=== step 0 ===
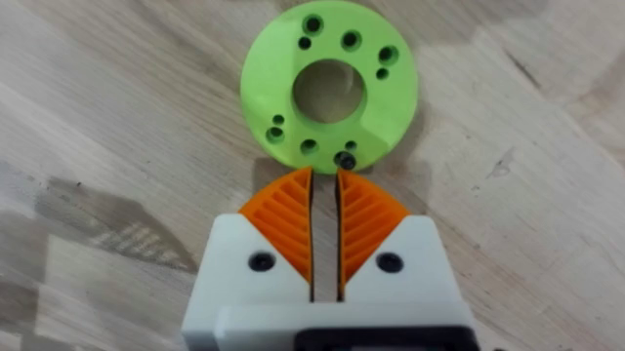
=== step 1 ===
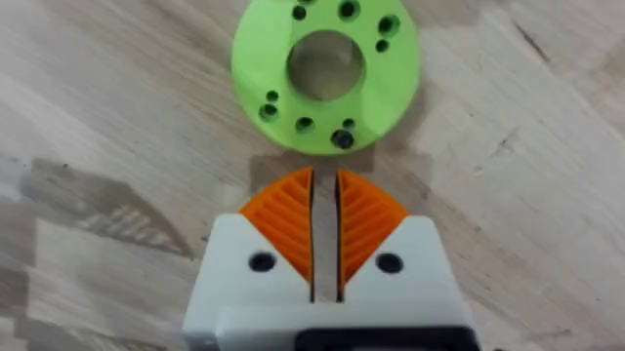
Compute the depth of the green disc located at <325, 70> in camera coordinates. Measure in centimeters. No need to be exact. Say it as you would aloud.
Nineteen centimetres.
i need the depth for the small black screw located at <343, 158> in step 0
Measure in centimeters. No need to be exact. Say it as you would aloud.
Nineteen centimetres.
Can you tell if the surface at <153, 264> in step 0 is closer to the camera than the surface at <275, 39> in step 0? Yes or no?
No.
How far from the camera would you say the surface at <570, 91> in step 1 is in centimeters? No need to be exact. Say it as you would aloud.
Nineteen centimetres.
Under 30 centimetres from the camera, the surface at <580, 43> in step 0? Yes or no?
Yes.
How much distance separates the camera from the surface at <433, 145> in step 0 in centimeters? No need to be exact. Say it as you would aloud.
Twenty-one centimetres.
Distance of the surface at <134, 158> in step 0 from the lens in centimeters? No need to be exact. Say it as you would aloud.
Twenty-one centimetres.
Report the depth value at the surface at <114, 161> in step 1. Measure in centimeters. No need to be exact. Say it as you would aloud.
Twenty-one centimetres.
